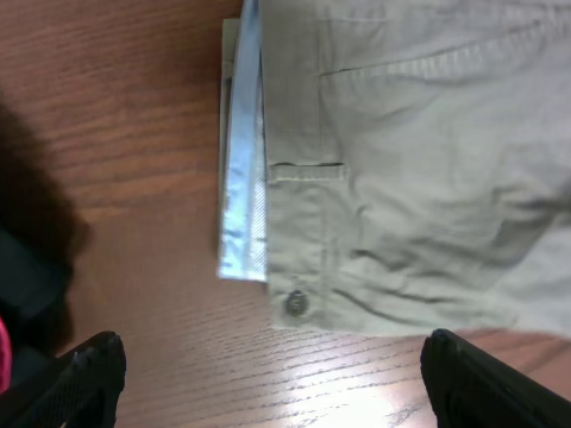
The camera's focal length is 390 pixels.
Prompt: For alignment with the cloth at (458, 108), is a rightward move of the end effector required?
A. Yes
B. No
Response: A. Yes

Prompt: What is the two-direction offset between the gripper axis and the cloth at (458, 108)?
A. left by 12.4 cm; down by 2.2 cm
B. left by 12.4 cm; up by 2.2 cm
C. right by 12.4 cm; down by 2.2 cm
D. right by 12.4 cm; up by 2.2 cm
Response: D. right by 12.4 cm; up by 2.2 cm

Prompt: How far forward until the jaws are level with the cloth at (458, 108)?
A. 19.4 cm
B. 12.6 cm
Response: A. 19.4 cm

